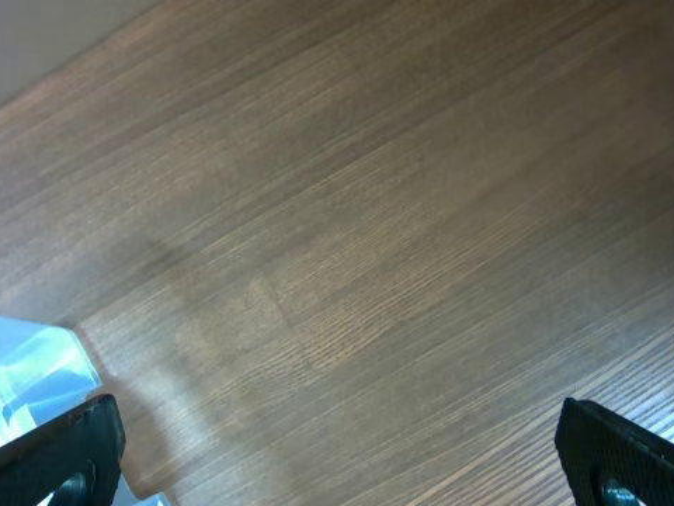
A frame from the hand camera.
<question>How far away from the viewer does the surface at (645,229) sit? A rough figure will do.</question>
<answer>The camera is separated from the surface at (645,229) by 37 cm.</answer>
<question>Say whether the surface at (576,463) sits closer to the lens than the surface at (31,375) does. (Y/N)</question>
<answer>Y</answer>
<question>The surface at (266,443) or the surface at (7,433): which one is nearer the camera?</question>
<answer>Of the surface at (266,443) and the surface at (7,433), the camera is closer to the surface at (7,433).</answer>
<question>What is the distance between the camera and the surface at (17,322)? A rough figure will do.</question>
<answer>By my estimate, the surface at (17,322) is 35 cm from the camera.</answer>
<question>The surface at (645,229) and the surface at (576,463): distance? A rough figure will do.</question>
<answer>A string stretched from the surface at (645,229) to the surface at (576,463) would measure 35 cm.</answer>
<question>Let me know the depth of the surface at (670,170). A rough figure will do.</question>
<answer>The image puts the surface at (670,170) at a depth of 37 cm.</answer>
